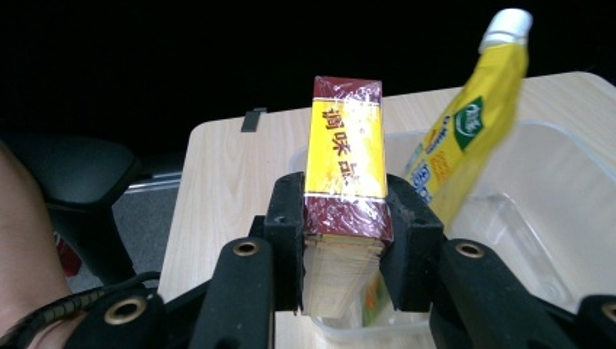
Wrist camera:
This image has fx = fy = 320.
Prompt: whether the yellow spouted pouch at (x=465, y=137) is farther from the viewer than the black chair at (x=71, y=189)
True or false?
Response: false

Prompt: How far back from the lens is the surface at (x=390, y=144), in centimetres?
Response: 28.2 centimetres from the camera.

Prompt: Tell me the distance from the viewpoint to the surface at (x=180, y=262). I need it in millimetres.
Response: It's 314 millimetres away.

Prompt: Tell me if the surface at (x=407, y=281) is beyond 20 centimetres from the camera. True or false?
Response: false

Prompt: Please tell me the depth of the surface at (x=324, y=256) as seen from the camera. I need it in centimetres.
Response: Roughly 9.1 centimetres from the viewpoint.

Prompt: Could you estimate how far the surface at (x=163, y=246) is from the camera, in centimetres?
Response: It's about 110.0 centimetres away.

